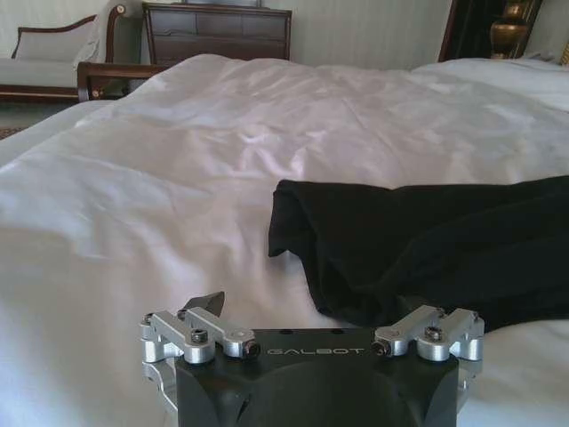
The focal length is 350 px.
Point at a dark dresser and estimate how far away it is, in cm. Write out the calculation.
Location: (184, 31)
Opposite edges: (148, 34), (290, 37)
Span in pixels = sqrt((290 - 148)^2 + (37 - 34)^2) = 142 px
Actual span: about 113.9 cm
Depth = focal length * actual span / span in pixels = 350 * 113.9 / 142 = 280.7 cm
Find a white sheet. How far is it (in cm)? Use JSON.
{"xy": [137, 213], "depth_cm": 30.2}
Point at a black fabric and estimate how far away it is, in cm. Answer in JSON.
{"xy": [382, 253], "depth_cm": 27.4}
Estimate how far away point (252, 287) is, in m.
0.253
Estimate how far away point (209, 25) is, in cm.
277.4
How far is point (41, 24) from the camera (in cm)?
305.2
